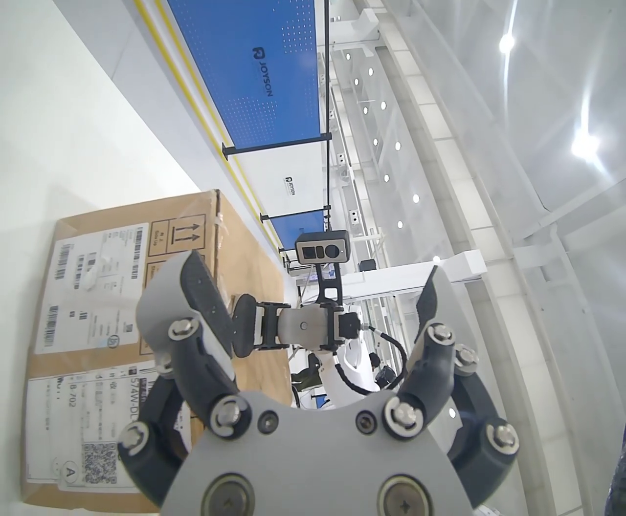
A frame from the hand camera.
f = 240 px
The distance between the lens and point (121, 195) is 11.7 inches.
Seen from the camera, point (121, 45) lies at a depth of 42.3 inches.
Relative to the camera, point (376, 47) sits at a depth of 260.6 inches.
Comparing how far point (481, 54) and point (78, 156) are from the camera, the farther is point (481, 54).
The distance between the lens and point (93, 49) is 35.5 inches.
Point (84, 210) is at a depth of 9.5 inches.
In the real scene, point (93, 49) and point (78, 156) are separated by 49.8 inches, point to point.
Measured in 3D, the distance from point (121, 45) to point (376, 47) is 317.5 inches.
